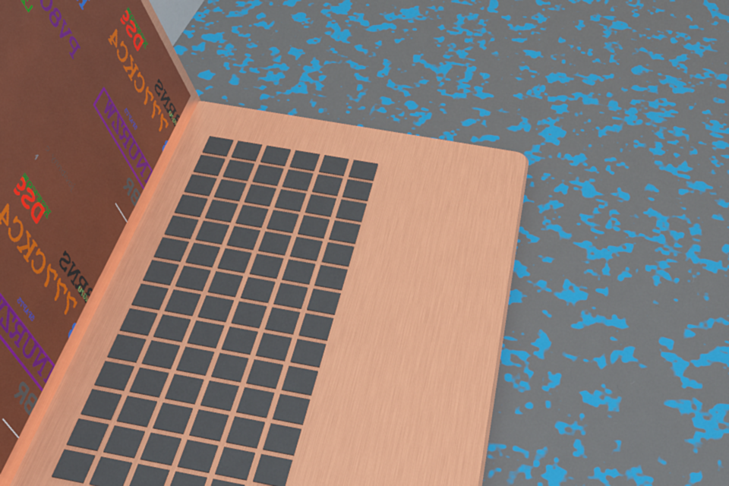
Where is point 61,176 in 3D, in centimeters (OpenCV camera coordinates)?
(-16.2, -3.6, 60.4)

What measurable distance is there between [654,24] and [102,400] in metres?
0.520

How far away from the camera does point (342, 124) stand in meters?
0.743

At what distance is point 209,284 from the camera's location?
638mm

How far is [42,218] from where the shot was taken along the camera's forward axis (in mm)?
584

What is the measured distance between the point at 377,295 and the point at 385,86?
20.9 cm

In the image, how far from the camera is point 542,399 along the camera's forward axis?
1.988 ft

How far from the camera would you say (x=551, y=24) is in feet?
2.811

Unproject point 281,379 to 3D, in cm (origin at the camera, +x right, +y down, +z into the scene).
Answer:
(-4.4, 7.2, 59.3)

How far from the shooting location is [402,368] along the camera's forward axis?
23.68 inches

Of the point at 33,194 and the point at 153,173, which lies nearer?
the point at 33,194

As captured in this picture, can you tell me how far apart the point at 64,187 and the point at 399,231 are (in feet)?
0.645

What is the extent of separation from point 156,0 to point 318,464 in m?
0.619

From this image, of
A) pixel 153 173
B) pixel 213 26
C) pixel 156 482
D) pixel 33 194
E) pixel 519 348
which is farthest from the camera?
pixel 213 26

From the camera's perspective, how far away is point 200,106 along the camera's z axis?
0.750 metres

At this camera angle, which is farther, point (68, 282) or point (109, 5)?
point (109, 5)

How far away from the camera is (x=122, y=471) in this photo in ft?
1.798
